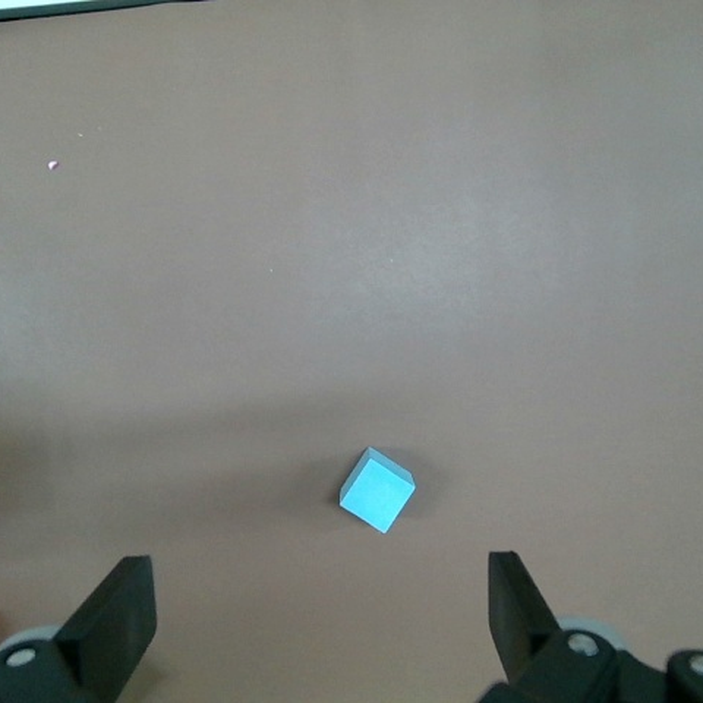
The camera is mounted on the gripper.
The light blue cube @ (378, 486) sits 0.449 meters from the gripper's fingertips.
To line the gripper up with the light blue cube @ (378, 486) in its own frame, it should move 0.034 meters right and 0.132 meters down.
